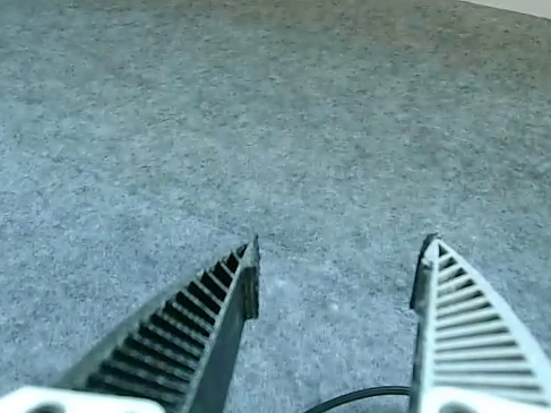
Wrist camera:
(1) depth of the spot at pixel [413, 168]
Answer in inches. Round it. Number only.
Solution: 12
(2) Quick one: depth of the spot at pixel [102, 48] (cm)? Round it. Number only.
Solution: 39
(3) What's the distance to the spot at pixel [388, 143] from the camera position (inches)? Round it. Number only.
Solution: 13
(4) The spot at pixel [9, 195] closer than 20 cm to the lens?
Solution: no
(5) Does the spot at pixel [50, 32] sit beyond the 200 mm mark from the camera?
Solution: yes
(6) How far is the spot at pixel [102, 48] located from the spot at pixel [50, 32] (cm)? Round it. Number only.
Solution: 5
